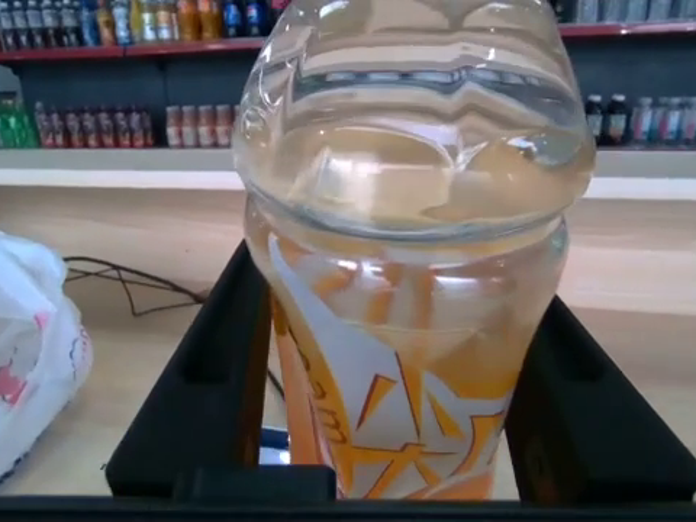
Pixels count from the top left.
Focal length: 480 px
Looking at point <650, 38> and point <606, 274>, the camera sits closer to point <606, 274>.
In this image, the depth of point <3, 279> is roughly 16.3 inches.
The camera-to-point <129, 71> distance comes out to 69.0 inches.
